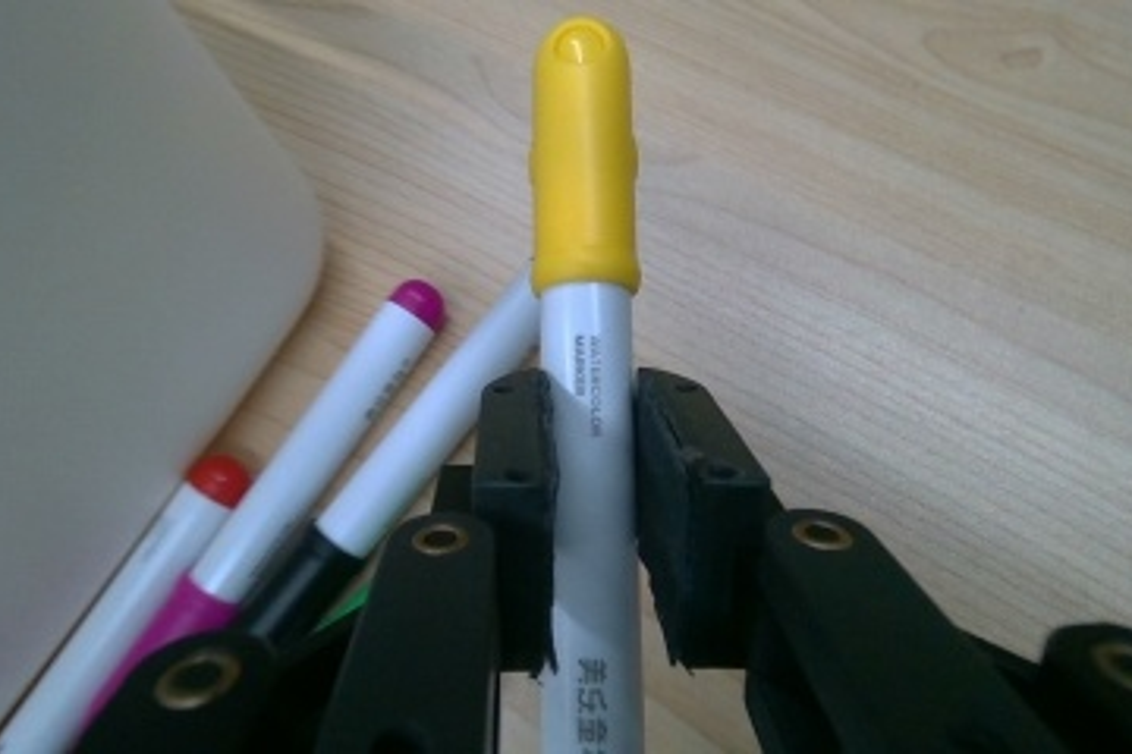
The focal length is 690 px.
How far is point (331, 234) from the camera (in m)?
0.196
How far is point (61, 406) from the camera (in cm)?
12.7
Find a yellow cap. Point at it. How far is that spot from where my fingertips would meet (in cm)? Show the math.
Where the fingertips would meet: pixel (584, 416), depth ≈ 11.2 cm
Yellow cap: pixel (583, 149), depth ≈ 9.9 cm
Forward = object depth - fingertip depth = 9.9 - 11.2 = -1.3 cm
Right of the fingertips ≈ -0.1 cm
Down from the fingertips ≈ -4.0 cm
Straight-line distance = sqrt(forward^2 + right^2 + down^2) = sqrt((-1.3)^2 + (-0.1)^2 + (-4.0)^2) = 4.2 cm
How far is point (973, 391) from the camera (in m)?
0.153
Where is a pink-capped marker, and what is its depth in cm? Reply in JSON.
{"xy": [199, 607], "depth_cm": 15.4}
